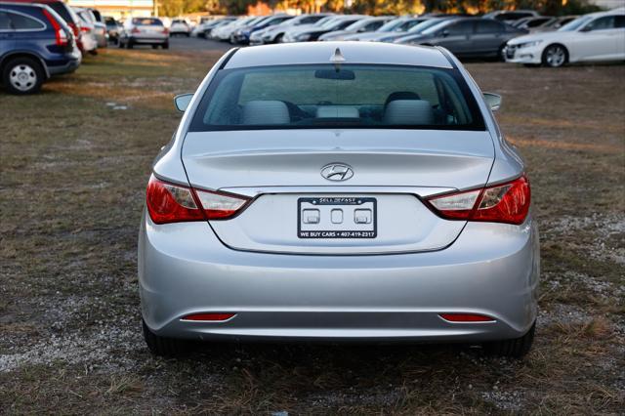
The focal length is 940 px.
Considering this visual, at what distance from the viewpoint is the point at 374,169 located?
3590mm

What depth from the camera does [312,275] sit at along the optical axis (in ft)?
11.5

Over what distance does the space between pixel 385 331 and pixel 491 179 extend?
0.72 meters

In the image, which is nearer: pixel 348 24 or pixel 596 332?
pixel 596 332

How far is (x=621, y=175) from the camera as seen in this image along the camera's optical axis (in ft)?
30.4

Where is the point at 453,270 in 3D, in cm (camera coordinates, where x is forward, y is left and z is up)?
(355, -53, -24)

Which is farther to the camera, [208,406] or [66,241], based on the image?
[66,241]

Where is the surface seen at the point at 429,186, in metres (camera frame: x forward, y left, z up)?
(3.57, -0.44, 0.08)

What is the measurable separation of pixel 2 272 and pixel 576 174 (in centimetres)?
581

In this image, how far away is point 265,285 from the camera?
355 centimetres

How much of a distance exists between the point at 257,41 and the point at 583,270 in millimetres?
38875

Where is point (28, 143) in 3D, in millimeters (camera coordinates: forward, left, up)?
(11688, 3540, 810)

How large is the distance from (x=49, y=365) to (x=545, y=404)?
7.29 ft

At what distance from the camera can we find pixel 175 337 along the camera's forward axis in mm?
3859

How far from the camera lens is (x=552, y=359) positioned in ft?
14.4

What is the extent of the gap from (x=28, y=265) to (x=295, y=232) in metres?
3.00

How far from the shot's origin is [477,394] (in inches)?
157

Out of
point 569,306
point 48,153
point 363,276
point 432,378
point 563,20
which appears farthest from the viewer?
point 563,20

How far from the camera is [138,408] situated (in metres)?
3.85

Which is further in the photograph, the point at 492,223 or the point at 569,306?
the point at 569,306

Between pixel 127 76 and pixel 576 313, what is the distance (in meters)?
19.9

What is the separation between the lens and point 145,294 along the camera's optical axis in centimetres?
390

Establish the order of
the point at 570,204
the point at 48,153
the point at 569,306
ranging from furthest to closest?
the point at 48,153 > the point at 570,204 > the point at 569,306
